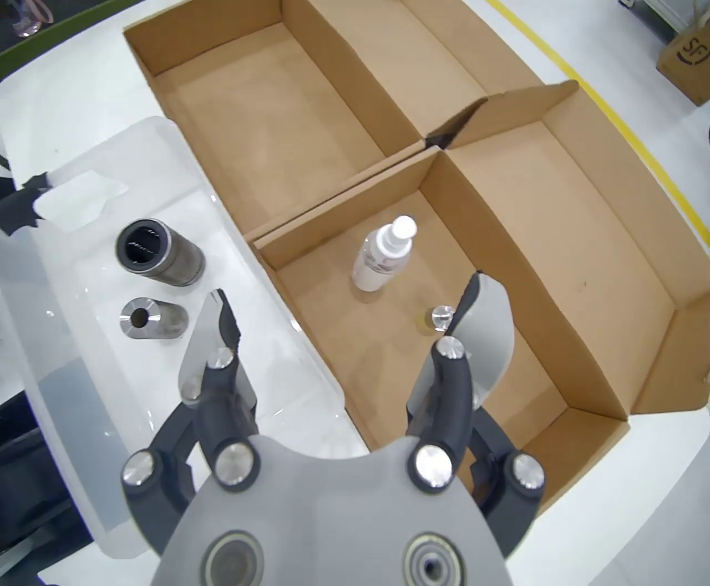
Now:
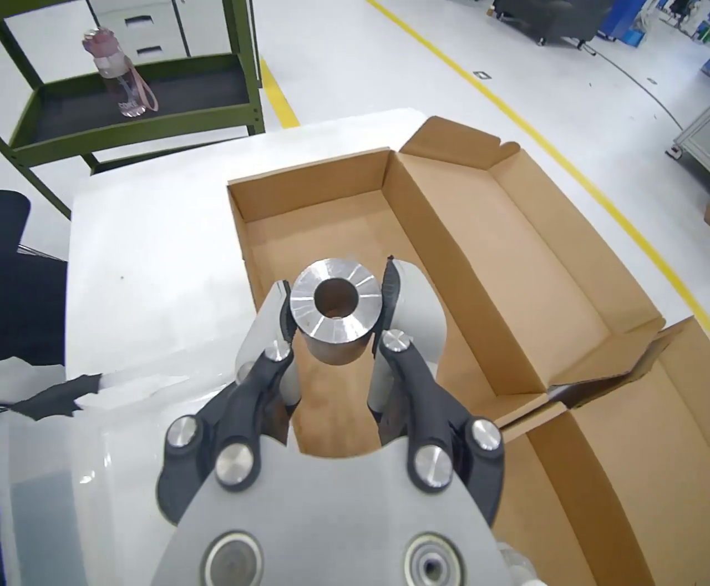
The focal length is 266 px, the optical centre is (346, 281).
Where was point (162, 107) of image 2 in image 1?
[57, 17]
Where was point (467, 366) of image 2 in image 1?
[375, 160]
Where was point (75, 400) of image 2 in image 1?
[34, 206]
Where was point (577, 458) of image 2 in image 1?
[459, 197]
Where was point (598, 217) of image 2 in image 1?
[548, 73]
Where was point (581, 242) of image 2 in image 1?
[479, 45]
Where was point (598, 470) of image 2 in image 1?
[472, 196]
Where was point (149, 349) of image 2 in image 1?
[95, 199]
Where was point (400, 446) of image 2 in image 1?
on the gripper
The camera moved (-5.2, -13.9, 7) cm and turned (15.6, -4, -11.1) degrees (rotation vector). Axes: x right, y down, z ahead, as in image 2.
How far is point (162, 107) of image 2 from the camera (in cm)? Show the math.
Match in image 1: (57, 17)
Lens distortion: too large to triangulate
Depth ≈ 75.8 cm
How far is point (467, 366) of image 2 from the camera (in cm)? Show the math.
Match in image 1: (375, 160)
Lens distortion: small
Without the rotation = (375, 160) rotated by (-15.6, 4, 11.1) degrees = (406, 247)
Disparity in y = 247 − 366 = -119 px
Pixels from centre = 247 − 281 = -34 px
Depth = (focal length × move down − pixels from centre × move ahead) ÷ disparity = (266 × (-13.9) − (-34) × 7) ÷ (-119) = (-3697.4 − (-238)) ÷ (-119) = -3459.4 ÷ (-119) = 29.1 cm
